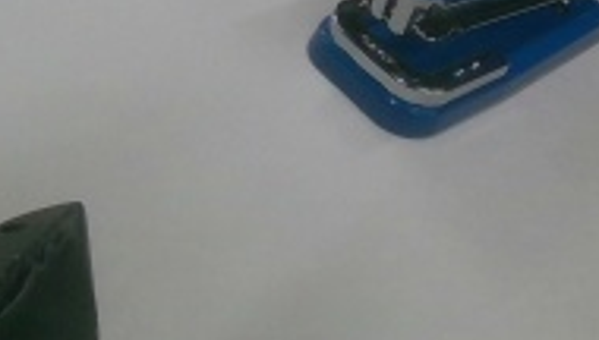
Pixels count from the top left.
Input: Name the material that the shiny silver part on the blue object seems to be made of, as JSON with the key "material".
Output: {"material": "metal"}
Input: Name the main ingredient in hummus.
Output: Chickpeas
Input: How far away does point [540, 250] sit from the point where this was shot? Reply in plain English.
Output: Depth: 20.5cm.
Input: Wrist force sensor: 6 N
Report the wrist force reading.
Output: 6 N
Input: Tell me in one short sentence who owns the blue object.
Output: I can't tell from the photo who owns it.
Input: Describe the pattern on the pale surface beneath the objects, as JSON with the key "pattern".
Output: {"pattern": "plain"}
